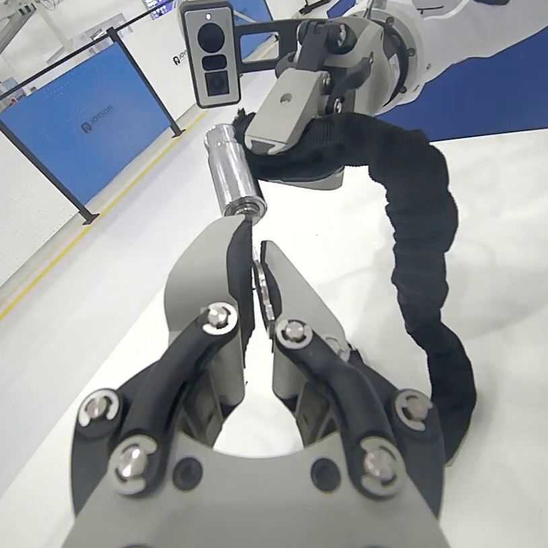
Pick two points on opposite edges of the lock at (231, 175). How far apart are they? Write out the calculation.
True span ≈ 1.7 cm
Opposite edges: (213, 183), (249, 169)
Span in pixels = √((249 - 213)² + (183 - 169)²) = 39 px
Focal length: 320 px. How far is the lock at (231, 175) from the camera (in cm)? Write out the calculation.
Distance = focal length × true span / span in pixels = 320 × 1.7 / 39 = 13.9 cm
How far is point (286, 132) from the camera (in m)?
0.131
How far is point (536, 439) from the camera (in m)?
0.227
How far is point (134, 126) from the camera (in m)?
3.242
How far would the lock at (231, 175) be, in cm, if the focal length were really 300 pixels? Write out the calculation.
Distance = focal length × true span / span in pixels = 300 × 1.7 / 39 = 13.1 cm
